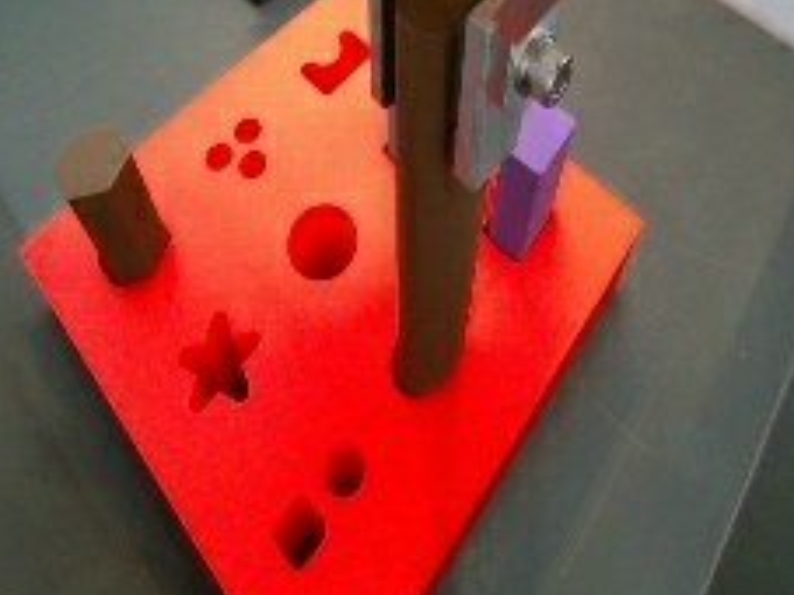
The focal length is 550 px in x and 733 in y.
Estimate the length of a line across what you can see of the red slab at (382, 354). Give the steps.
Real size ≈ 22.9 cm
Opposite edges: (179, 112), (492, 485)
Size in pixels = √((492 − 179)² + (485 − 112)²) = 487 px
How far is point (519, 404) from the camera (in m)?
0.242
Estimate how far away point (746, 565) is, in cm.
24.5
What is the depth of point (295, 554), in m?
0.233
